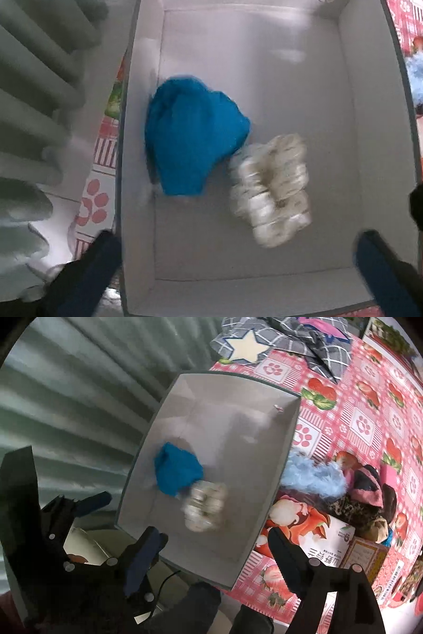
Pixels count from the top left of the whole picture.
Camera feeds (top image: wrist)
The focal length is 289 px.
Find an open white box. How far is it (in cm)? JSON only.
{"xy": [381, 95], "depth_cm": 22.2}
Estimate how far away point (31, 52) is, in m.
0.553
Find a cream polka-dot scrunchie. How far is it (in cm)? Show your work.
Location: (273, 193)
Edge pixels: (266, 142), (273, 247)
Apparent size = sqrt((273 - 266)^2 + (247 - 142)^2) = 105 px
Actual size ≈ 8.8 cm
Distance from the camera = focal length * actual size / apparent size = 289 * 8.8 / 105 = 24.2 cm
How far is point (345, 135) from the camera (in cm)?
27.3
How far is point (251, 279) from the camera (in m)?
0.238
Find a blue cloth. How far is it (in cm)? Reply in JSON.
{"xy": [193, 137], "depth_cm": 21.5}
